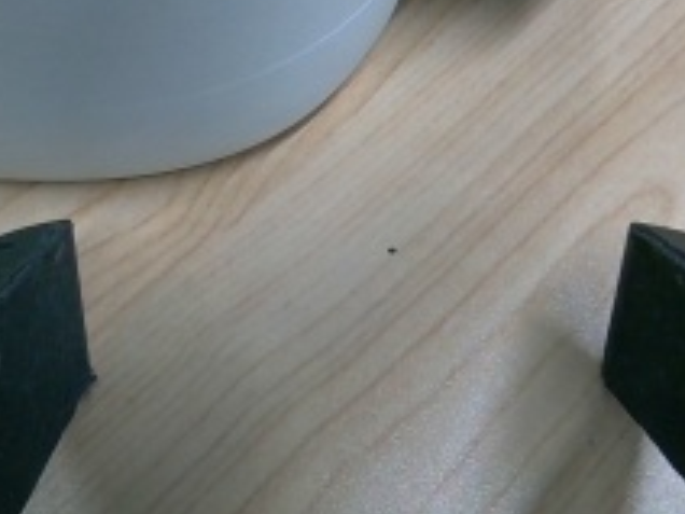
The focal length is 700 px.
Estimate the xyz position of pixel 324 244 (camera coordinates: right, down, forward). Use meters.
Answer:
(-0.003, -0.002, 0.112)

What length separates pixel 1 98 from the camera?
0.093 m

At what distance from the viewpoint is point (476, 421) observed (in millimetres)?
101

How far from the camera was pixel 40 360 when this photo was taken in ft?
0.256

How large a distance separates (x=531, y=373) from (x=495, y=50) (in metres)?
0.062

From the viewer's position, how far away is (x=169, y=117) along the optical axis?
3.95 inches

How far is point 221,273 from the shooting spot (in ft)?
0.357

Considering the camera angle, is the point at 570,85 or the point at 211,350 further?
the point at 570,85

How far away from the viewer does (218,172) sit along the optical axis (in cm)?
11.7

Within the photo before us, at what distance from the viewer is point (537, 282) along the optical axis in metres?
0.112

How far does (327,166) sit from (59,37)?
4.8 cm

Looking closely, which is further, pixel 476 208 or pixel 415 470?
pixel 476 208

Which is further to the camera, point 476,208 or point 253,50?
point 476,208

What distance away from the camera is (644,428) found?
0.094m

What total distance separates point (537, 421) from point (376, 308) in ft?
0.094

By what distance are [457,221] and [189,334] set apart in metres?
0.047

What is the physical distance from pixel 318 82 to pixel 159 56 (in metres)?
0.028

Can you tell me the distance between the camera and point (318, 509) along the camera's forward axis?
9.4 cm

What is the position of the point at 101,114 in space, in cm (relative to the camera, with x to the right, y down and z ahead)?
(-3.4, -2.0, 9.7)

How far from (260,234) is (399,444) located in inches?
1.54

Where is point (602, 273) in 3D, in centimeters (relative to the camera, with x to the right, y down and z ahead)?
(4.1, 0.3, 11.3)
